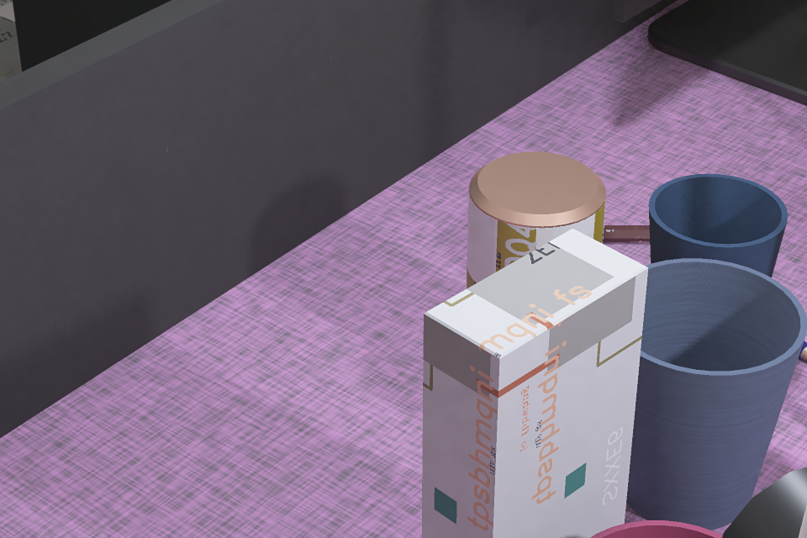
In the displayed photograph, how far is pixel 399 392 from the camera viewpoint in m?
0.916

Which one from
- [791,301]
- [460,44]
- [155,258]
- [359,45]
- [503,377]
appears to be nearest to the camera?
[503,377]

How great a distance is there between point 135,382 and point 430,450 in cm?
26.1

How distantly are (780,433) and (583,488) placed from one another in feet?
0.620

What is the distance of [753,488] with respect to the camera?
32.87 inches

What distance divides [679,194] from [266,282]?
241mm

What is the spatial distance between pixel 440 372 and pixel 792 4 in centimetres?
68.2

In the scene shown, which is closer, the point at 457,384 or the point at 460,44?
the point at 457,384

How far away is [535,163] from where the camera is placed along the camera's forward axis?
86.9cm

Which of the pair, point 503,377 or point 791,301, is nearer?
point 503,377

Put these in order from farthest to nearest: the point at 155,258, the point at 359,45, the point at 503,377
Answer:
the point at 359,45
the point at 155,258
the point at 503,377

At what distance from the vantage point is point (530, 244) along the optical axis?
0.836 m

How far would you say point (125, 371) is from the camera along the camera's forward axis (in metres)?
0.931

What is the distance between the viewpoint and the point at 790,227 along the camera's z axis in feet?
3.433

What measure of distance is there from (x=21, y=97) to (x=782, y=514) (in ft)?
1.374

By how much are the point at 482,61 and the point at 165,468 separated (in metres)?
0.376

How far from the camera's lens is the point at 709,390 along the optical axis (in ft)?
2.518

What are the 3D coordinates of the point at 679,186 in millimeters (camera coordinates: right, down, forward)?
(141, -42, 905)

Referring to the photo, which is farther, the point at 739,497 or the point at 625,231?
the point at 625,231

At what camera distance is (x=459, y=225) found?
104.8cm

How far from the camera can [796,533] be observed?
1.824 ft

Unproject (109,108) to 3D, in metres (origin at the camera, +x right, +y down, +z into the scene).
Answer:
(-0.143, -0.078, 0.863)

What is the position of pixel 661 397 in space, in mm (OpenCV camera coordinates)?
(113, 56, 779)
